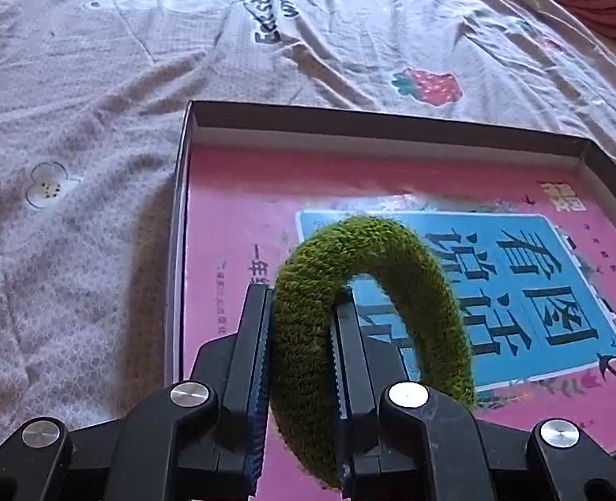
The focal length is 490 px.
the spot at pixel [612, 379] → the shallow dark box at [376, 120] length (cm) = 21
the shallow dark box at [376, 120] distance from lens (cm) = 29
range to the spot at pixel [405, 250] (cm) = 13
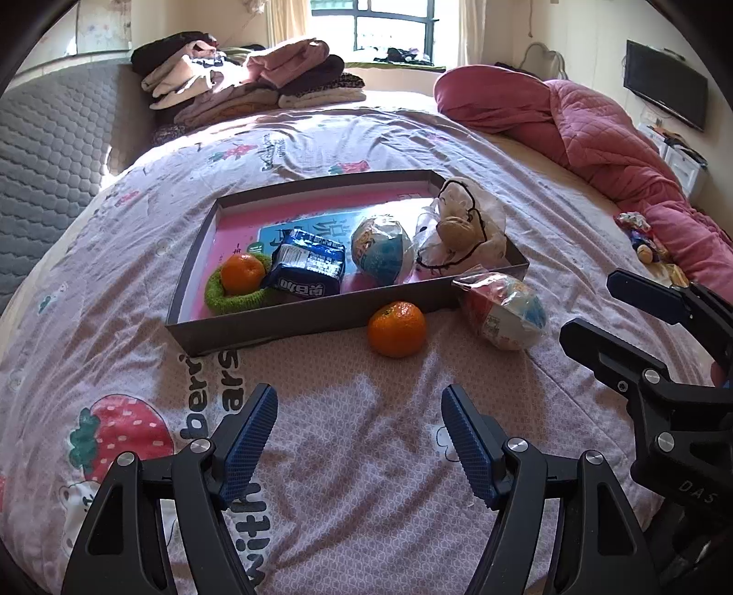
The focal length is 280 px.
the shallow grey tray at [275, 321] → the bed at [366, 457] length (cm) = 11
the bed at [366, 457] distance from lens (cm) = 15
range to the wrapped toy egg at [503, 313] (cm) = 17
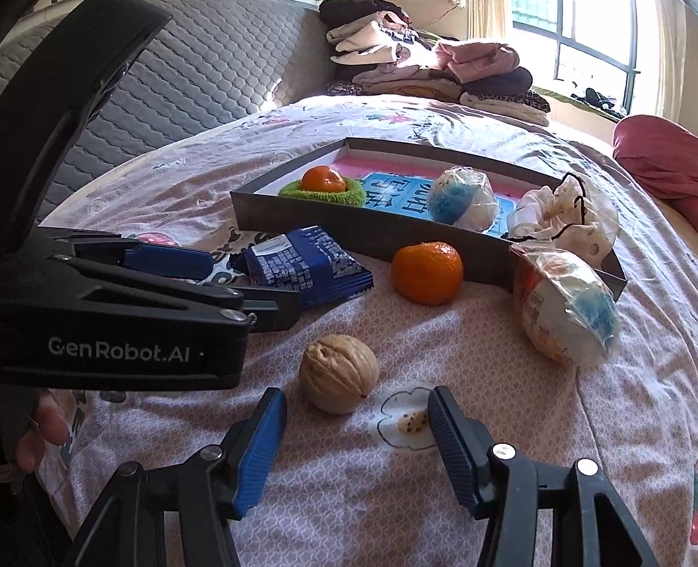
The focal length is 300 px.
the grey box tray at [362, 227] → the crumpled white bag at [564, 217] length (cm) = 15
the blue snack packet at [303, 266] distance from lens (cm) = 15
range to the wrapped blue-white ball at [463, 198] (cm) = 18
